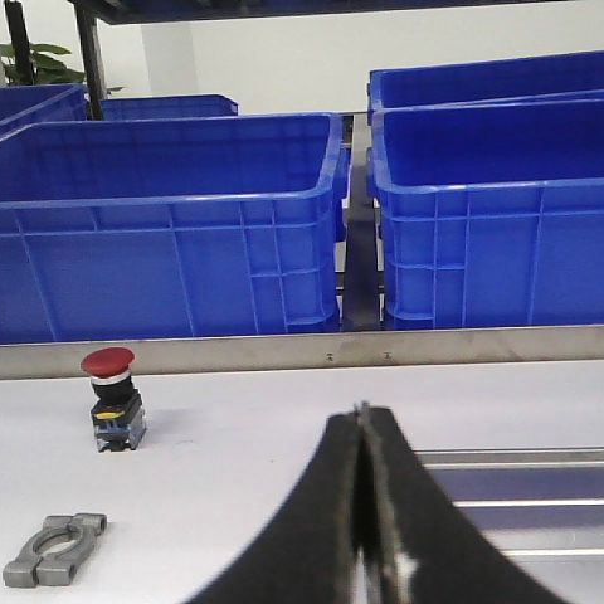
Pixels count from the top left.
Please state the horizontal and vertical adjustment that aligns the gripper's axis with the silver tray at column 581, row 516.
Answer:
14.1 cm to the right and 20.2 cm down
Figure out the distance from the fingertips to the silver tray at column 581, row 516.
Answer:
33.1 cm
